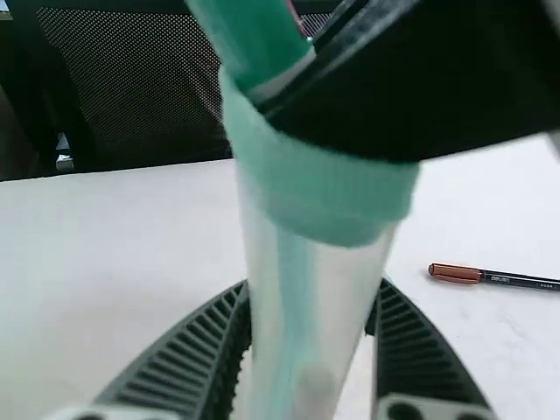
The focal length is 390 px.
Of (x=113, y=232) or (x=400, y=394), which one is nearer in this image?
(x=400, y=394)

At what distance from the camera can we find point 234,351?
0.104 m

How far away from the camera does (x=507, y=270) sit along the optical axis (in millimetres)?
327

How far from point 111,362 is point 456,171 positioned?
0.391m

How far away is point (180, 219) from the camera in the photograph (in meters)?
0.387

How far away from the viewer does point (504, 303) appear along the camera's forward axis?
30.1cm

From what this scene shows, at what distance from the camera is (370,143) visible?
0.066 metres

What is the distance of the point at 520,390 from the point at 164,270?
0.881 ft

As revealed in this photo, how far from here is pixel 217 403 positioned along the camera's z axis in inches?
3.41

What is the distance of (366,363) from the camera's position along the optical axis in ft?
0.859

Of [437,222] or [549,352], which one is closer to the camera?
[549,352]

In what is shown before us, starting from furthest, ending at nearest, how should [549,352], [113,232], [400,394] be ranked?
[113,232], [549,352], [400,394]

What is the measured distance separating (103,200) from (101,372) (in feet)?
0.675

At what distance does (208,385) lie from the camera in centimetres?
8.8

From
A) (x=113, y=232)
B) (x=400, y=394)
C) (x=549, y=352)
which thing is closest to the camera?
(x=400, y=394)

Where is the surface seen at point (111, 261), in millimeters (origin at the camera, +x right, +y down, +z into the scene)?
(-145, 39, 343)

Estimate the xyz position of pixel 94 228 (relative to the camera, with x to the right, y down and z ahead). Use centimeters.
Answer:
(-17.8, 1.2, 37.9)

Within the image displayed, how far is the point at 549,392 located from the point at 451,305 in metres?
0.080

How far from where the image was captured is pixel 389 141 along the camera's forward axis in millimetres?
68

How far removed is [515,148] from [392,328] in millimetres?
484

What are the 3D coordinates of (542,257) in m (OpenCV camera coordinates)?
(0.223, 0.036, 0.338)

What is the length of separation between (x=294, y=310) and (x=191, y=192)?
0.344m

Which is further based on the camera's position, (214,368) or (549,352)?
(549,352)
